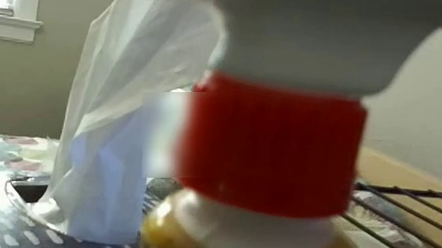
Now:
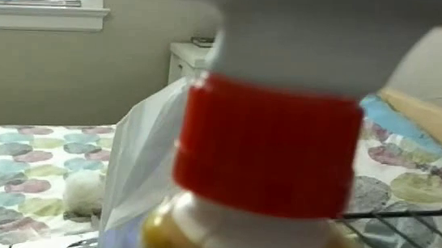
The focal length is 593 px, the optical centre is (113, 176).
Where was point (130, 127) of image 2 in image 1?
[116, 24]
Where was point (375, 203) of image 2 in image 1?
hidden
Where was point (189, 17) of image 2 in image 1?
hidden
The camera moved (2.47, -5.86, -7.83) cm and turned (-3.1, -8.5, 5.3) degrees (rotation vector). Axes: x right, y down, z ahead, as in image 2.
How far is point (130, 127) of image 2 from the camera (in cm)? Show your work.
Match in image 1: (116, 24)
Lens distortion: small
Corrected for the turn = (116, 24) rotated by (3.1, 8.5, -5.3) degrees = (189, -16)
Disparity in y = -16 - 127 = -143 px
Pixels from centre = -16 - 176 = -192 px
Depth = (focal length * move down - pixels from centre * move ahead) / disparity = (593 * (-5.86) - (-192) * (-7.83)) / (-143) = (-3474.98 - 1503.36) / (-143) = -4978.34 / (-143) = 34.8 cm
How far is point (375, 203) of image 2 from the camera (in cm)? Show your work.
Match in image 1: hidden, so can't triangulate
Estimated depth ~ 124.1 cm
